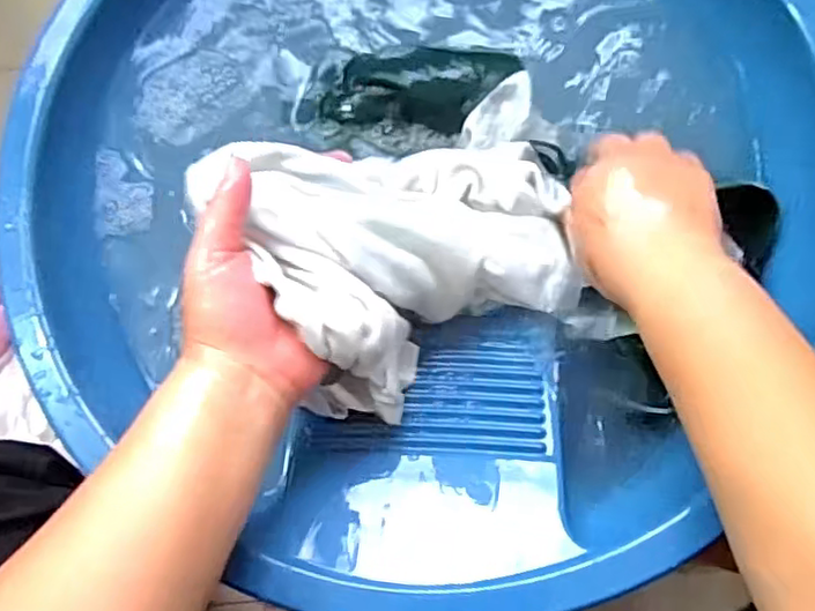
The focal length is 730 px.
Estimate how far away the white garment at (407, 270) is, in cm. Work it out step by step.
Edges: (186, 203), (530, 84)
Real span ≈ 20.1 cm
Span in pixels = sqrt((530 - 186)^2 + (203 - 84)^2) = 364 px
Depth = focal length * real span / span in pixels = 730 * 20.1 / 364 = 40.3 cm
